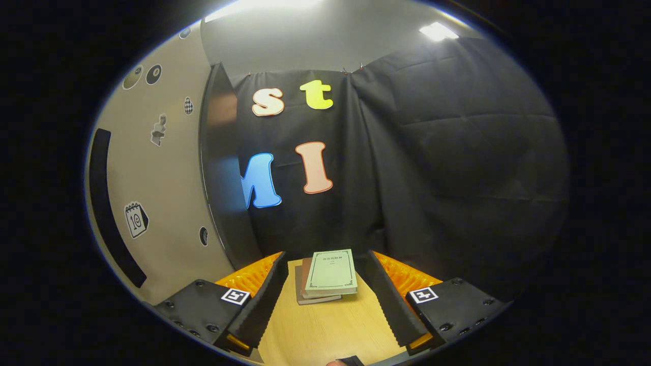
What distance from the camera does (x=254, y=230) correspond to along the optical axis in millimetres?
754

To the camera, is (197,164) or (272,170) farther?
(272,170)

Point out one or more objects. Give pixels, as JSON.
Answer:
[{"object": "door handle", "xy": [109, 209]}]

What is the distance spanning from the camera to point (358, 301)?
16.47 inches

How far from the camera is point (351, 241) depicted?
2.922ft

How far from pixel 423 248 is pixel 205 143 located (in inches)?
38.84

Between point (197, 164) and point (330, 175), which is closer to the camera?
point (197, 164)

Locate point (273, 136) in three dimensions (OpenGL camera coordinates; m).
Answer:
(-0.275, 0.298, -0.787)

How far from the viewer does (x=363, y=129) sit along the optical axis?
85.0cm

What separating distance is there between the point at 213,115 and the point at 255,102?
0.574 meters

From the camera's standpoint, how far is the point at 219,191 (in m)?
0.355

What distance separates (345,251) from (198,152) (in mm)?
644

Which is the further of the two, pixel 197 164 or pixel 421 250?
pixel 421 250

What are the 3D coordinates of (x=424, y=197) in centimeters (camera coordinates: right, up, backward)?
(47.3, -5.8, -68.1)

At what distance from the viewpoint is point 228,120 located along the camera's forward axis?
1.497 feet

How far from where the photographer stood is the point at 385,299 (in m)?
0.080

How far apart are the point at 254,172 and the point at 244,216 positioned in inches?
11.16

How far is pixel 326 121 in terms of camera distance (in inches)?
34.10
